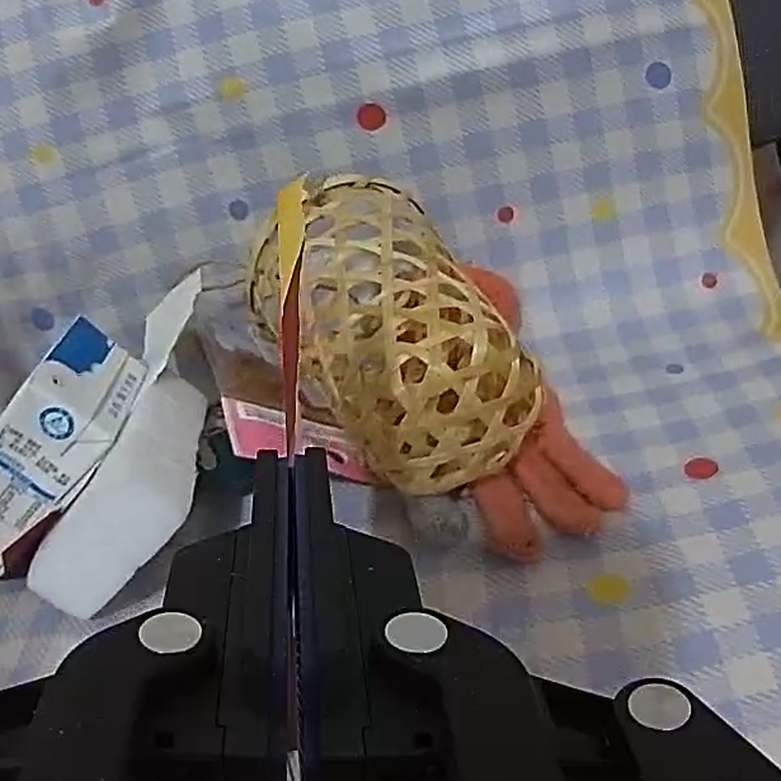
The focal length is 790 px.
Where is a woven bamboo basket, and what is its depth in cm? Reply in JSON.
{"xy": [420, 371], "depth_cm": 25.6}
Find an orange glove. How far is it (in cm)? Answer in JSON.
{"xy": [555, 474], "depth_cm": 30.5}
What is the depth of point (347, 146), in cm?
41.3
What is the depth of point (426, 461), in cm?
26.1
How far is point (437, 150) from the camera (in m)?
0.411
